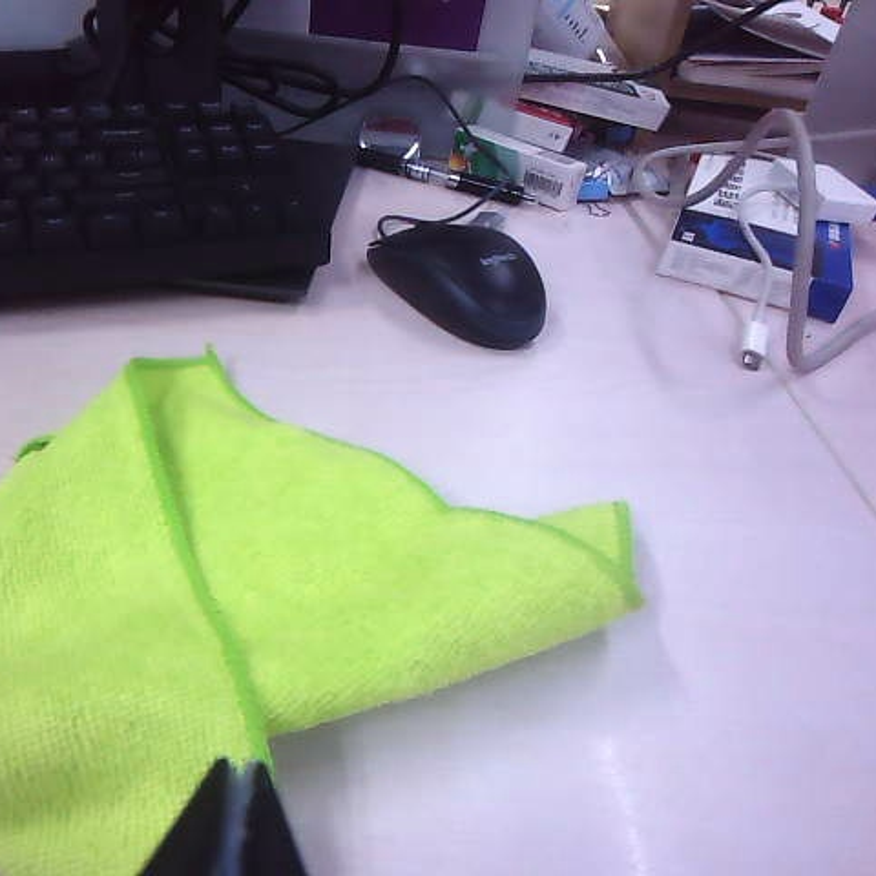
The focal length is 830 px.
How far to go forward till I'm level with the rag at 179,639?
10.0 cm in the pointing direction.
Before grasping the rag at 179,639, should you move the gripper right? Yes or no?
no
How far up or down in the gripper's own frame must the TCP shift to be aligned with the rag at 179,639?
Go 7.2 cm down.
